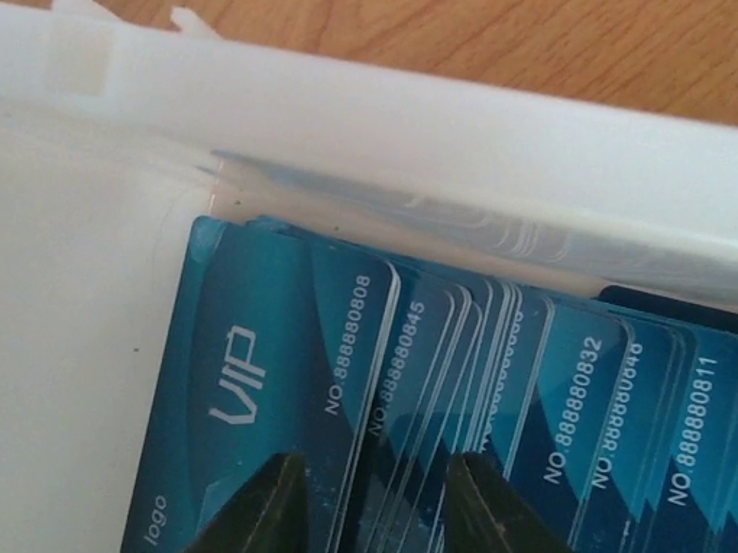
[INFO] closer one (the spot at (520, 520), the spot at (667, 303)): spot at (520, 520)
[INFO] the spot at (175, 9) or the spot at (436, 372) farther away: spot at (175, 9)
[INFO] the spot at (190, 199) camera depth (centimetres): 13.3
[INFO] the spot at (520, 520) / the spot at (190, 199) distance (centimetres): 10.1
